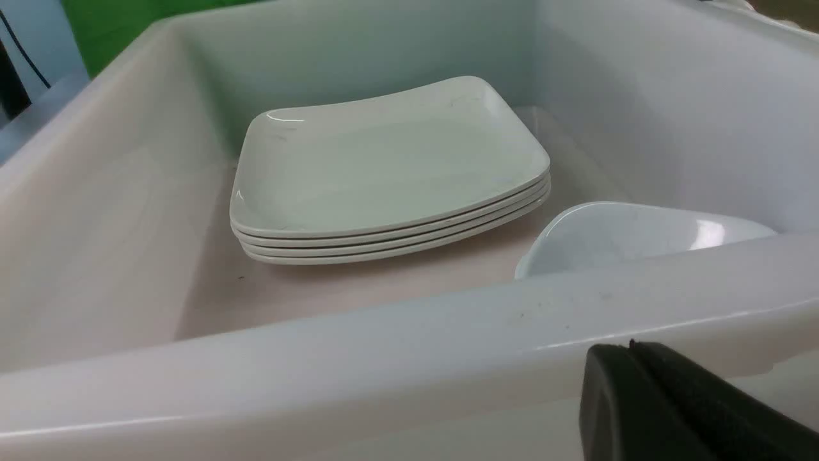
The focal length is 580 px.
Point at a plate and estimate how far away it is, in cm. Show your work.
Pixel: (397, 161)
Edges: (233, 187), (531, 134)
Size in pixels = √((531 − 233)² + (187 − 134)²) = 303 px
Physical size ≈ 23.2 cm
Depth = focal length × physical size / size in pixels = 580 × 23.2 / 303 = 44.4 cm
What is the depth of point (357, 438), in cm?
14.3
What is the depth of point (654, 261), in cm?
15.8
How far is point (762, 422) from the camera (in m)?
0.091
